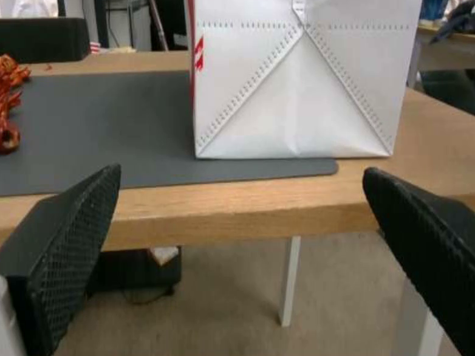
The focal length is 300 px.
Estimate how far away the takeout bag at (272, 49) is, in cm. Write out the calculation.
Real size ≈ 19.8 cm
Edge pixels: (192, 49), (411, 49)
Size in pixels = 411 - 192 = 219 px
Depth = focal length × real size / size in pixels = 300 × 19.8 / 219 = 27.1 cm
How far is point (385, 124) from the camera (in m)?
0.292
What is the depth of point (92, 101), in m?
0.461
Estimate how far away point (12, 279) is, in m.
0.065
